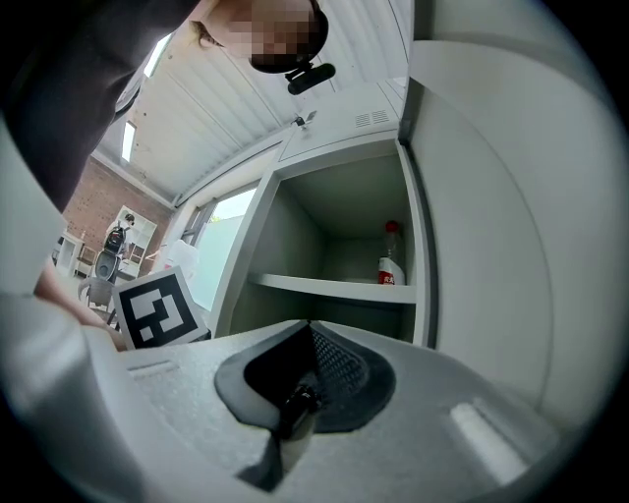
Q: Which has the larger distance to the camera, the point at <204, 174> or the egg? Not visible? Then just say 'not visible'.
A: not visible
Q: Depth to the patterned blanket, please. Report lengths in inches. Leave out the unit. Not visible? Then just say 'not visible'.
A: not visible
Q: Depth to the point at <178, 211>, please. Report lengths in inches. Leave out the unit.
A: 116.7
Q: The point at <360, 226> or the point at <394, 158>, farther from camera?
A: point at <360, 226>
